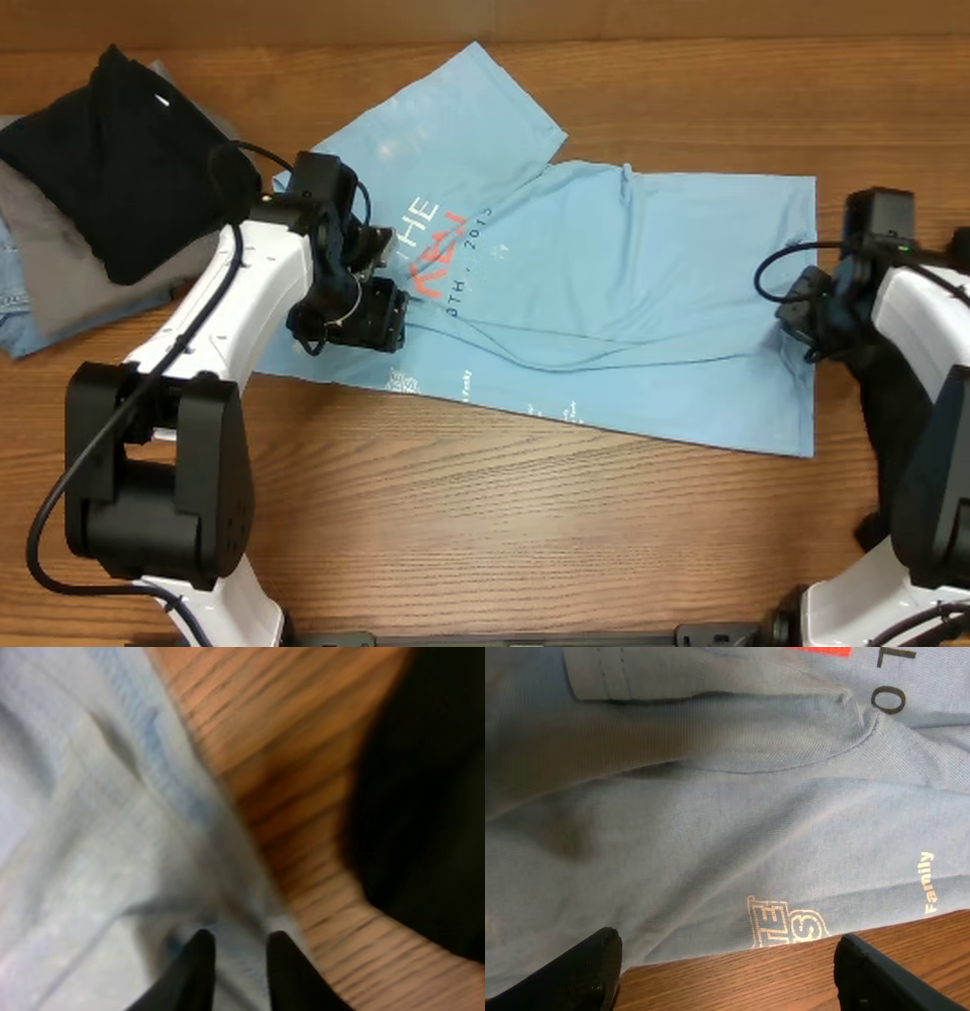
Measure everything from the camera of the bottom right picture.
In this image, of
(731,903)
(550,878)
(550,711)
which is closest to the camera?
(550,711)

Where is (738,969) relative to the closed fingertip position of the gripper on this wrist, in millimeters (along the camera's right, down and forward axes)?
(6, 38, 74)

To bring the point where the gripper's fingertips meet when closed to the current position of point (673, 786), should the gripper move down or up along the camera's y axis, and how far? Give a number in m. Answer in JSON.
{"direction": "up", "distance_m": 0.050}

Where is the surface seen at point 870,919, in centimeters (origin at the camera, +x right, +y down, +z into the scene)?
(7.0, 4.4, 15.8)

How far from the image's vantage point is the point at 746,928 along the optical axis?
154mm

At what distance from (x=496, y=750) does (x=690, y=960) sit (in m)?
0.12

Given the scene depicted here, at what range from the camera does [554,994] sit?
0.06m

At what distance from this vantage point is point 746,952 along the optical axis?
0.545 ft

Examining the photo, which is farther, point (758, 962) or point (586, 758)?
point (758, 962)

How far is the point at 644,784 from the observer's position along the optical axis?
120 mm

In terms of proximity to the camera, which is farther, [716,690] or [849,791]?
[849,791]

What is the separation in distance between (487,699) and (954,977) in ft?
0.91

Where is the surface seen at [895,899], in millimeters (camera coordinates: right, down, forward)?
(83, 35, 159)

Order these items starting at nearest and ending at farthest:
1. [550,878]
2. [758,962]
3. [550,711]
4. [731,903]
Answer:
[550,711], [550,878], [731,903], [758,962]

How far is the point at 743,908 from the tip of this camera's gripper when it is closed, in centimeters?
5.6

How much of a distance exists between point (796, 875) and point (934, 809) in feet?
0.23

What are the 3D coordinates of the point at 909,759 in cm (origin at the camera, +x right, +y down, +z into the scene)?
(7.5, -2.8, 13.3)

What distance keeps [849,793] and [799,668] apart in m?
0.05

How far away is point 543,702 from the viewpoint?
0.341 feet

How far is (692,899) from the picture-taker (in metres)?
0.14

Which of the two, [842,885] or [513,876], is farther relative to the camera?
[842,885]

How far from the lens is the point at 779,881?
0.15 m

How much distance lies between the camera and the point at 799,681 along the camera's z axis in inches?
4.56

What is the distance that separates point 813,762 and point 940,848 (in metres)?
0.08

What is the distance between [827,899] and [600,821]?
10.7 cm

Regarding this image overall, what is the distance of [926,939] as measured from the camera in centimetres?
18.7

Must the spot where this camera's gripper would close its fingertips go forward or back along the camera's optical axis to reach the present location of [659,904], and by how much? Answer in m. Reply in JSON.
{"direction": "forward", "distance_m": 0.046}
